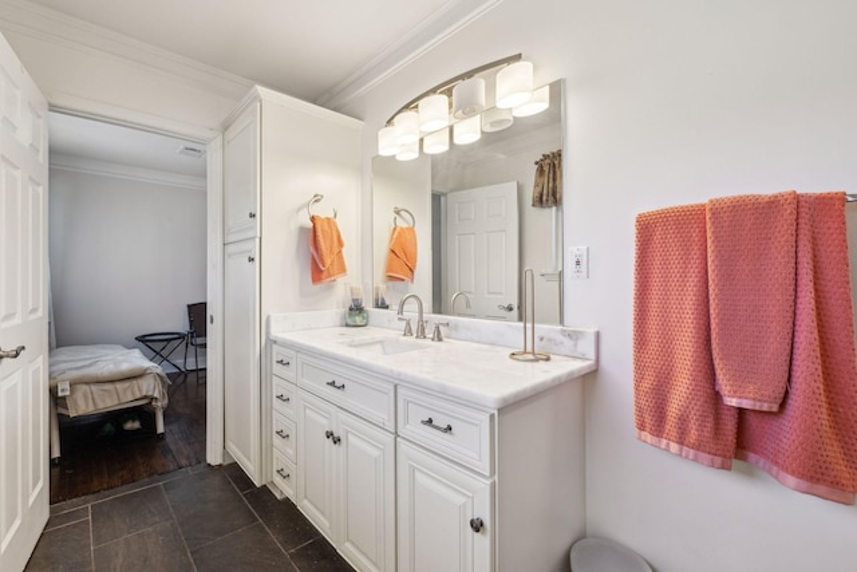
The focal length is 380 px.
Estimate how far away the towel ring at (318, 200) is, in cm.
221.5
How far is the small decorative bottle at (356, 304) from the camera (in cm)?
232.4
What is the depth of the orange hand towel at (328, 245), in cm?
218.4
